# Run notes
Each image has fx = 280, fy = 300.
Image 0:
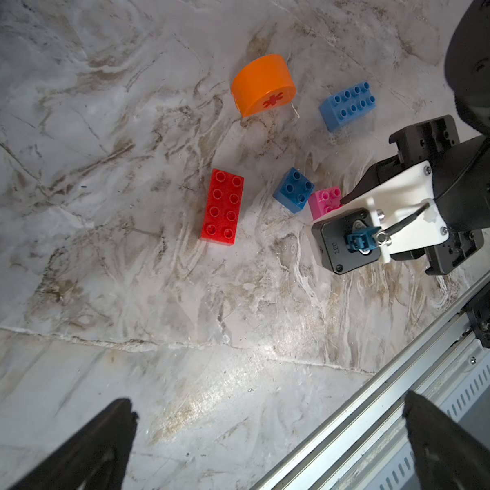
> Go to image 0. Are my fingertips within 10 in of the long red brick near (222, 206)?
Yes.
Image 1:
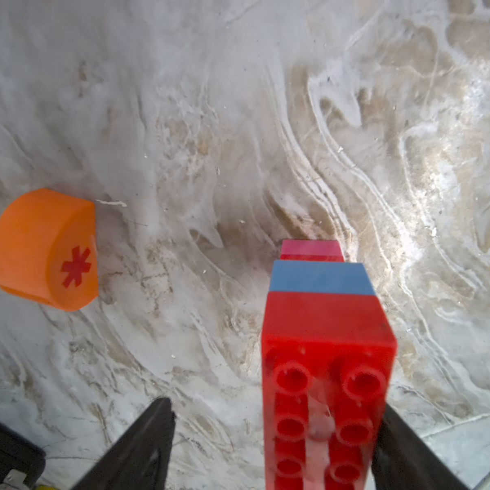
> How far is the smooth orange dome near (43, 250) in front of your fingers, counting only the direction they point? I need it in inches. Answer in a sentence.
The fingertips would draw level with the smooth orange dome near (43, 250) after a forward move of 2.4 in.
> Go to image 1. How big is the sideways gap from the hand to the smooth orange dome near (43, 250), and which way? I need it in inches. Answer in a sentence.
The lateral move that lines the hand up with the smooth orange dome near (43, 250) is 4.5 in to the left.
